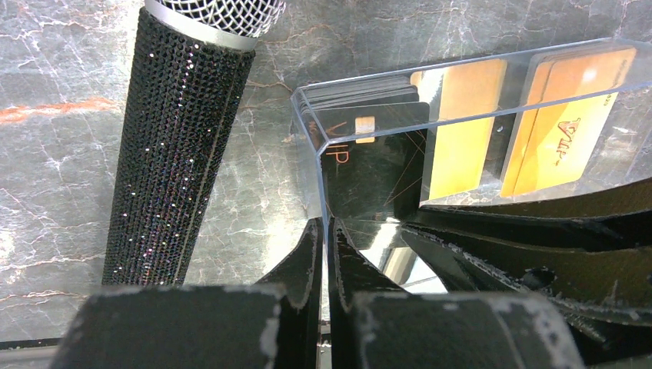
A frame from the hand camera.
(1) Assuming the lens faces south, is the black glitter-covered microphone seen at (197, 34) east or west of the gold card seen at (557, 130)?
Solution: east
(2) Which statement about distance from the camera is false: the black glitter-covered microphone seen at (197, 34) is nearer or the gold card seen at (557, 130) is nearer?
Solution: the gold card is nearer
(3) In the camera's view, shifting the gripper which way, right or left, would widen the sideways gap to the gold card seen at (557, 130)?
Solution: left
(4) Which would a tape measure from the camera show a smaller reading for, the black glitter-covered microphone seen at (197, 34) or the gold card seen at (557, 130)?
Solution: the black glitter-covered microphone
